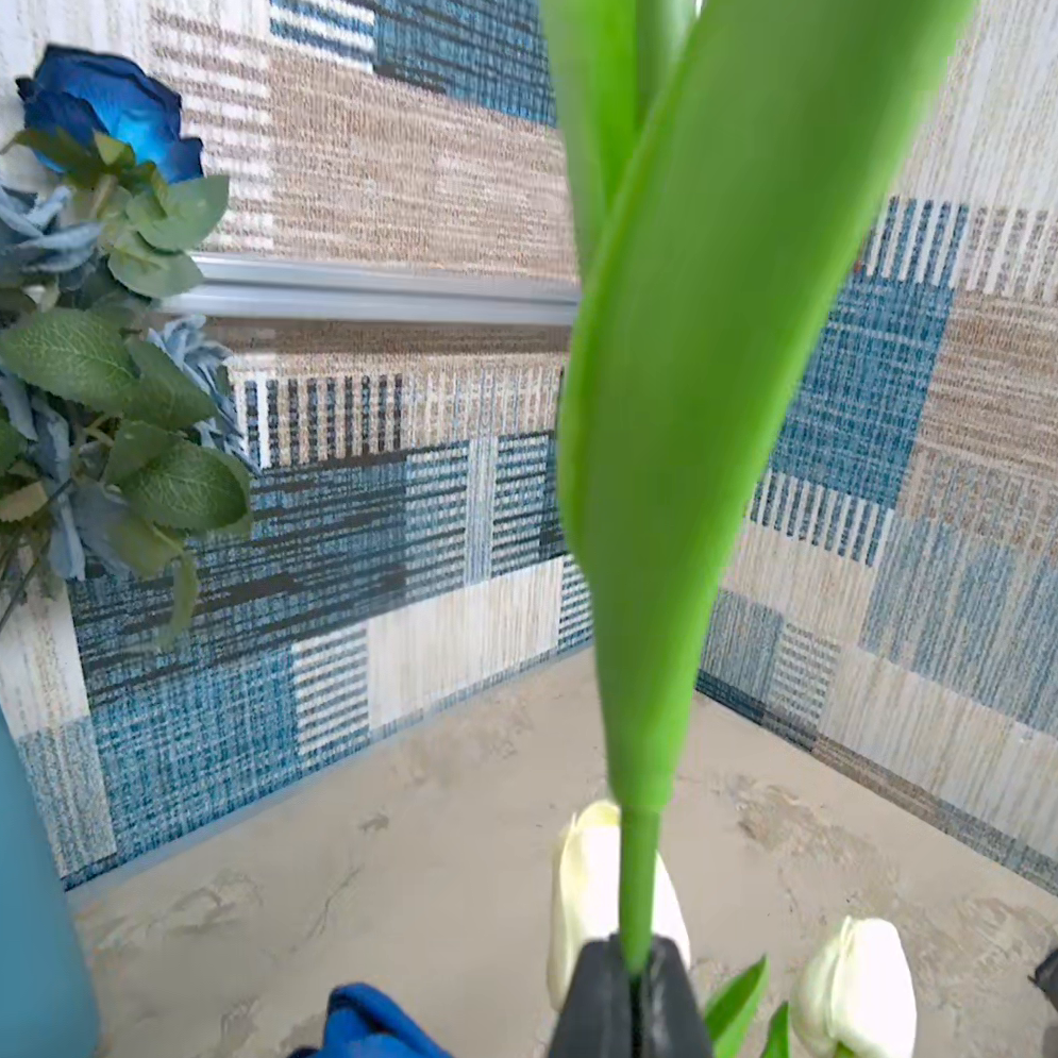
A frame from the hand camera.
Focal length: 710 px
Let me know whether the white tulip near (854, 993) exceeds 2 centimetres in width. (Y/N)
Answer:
Y
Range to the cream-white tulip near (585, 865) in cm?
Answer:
about 15.7 centimetres
